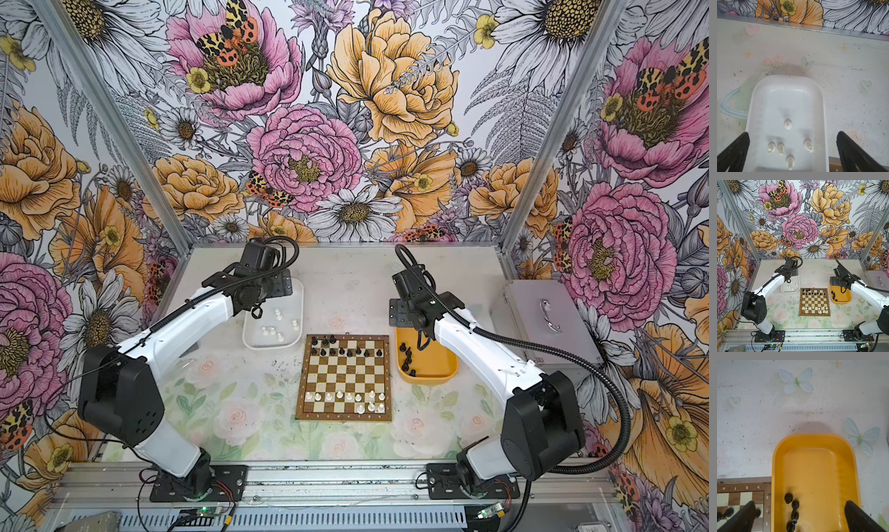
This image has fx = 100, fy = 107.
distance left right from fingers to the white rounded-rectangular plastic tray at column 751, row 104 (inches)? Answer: left: 3.5 inches
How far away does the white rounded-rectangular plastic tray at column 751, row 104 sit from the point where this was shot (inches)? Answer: 8.2 inches
